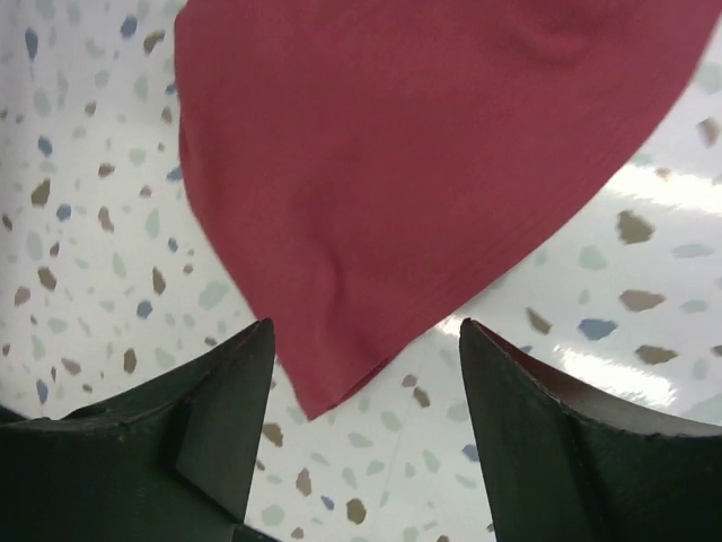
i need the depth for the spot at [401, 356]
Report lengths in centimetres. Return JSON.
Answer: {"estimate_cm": 27.7}
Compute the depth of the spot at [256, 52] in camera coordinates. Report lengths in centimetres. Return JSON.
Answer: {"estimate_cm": 25.5}
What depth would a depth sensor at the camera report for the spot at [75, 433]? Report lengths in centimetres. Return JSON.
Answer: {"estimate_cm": 5.0}
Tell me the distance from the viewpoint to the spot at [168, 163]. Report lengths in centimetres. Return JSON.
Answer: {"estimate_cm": 30.5}
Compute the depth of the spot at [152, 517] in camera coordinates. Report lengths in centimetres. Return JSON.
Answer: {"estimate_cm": 6.9}
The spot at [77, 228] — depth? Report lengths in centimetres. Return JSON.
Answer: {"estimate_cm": 33.6}
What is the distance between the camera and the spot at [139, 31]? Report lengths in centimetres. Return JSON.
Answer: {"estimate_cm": 29.7}
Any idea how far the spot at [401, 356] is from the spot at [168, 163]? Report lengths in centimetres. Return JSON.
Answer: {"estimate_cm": 20.5}
